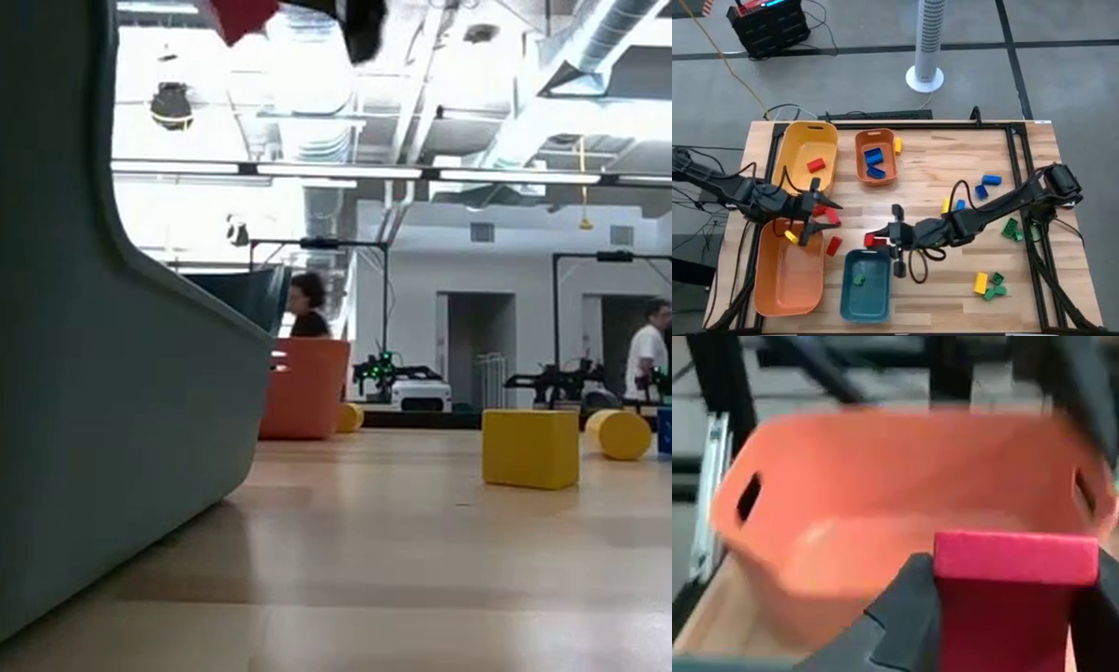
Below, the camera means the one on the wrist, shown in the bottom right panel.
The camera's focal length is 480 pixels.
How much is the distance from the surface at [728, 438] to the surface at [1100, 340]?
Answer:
37.1 centimetres.
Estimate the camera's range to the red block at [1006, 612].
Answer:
9.2 centimetres.
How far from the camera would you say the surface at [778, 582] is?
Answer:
32.9 centimetres.
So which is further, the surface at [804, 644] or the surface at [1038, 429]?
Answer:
The surface at [1038, 429].
